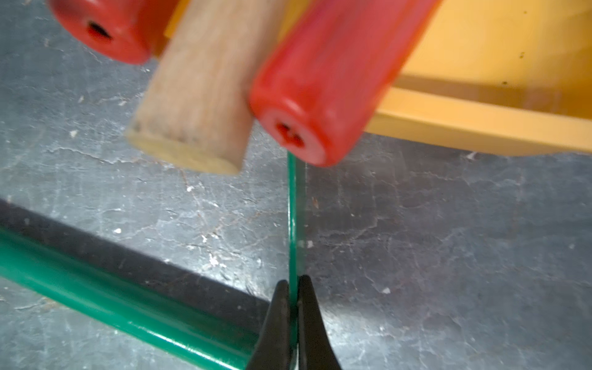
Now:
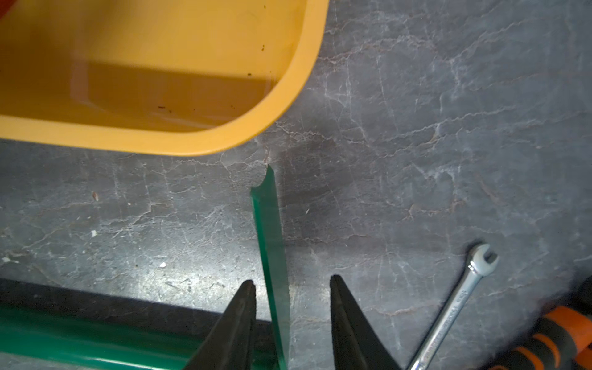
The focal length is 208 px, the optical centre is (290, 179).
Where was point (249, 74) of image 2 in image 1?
[504, 82]
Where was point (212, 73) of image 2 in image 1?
[462, 79]
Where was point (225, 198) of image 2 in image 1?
[466, 219]
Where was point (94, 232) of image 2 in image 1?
[311, 243]
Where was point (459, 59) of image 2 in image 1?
out of view
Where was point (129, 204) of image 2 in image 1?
[352, 216]
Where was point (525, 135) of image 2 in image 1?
out of view
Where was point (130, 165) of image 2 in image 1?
[357, 172]
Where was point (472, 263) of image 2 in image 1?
out of view
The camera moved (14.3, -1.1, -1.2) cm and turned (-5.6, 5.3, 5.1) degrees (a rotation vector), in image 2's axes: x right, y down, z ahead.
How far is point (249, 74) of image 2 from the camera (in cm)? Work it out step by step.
Match in image 1: (504, 82)
Lens distortion: small, but non-square pixels can throw off triangulation
Depth by eye ≈ 14.5 cm
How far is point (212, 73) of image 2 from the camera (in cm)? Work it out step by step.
Match in image 1: (462, 79)
Lens distortion: small, but non-square pixels can throw off triangulation
Depth by eye ≈ 14.4 cm
